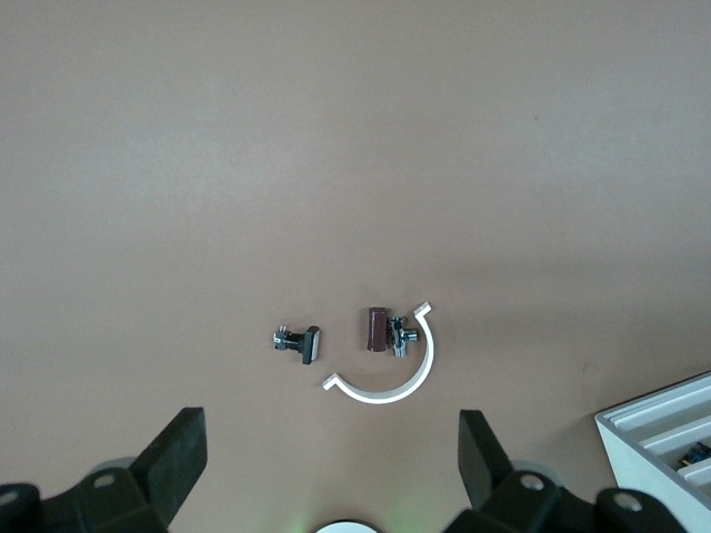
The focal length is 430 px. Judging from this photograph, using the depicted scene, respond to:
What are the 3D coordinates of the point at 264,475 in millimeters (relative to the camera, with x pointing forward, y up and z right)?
(679, -324, -149)

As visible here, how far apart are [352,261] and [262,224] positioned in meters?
0.140

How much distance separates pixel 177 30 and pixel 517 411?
0.743m

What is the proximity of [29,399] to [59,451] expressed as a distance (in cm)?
9.4

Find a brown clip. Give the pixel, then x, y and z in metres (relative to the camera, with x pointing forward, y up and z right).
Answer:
(379, 329), at (0.625, -0.084, 0.029)

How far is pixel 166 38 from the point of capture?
1.907 ft

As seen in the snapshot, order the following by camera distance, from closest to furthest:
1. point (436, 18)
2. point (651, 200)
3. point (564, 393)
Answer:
1. point (436, 18)
2. point (651, 200)
3. point (564, 393)

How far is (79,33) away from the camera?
1.897 ft

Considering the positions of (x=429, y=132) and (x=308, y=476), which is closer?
(x=429, y=132)

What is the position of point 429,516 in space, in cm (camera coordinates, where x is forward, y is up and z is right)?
(69.3, -39.8, 11.4)

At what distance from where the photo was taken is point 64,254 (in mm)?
622

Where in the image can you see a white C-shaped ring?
(412, 384)

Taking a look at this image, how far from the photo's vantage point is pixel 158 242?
0.622 meters

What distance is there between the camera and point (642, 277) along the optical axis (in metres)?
0.644

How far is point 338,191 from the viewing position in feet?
2.022

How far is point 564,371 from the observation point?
0.663 meters

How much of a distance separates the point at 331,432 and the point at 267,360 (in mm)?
152

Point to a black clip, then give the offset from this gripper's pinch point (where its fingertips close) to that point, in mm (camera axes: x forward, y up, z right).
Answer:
[302, 341], offset (461, -40, -71)

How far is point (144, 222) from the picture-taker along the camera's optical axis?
0.618 metres
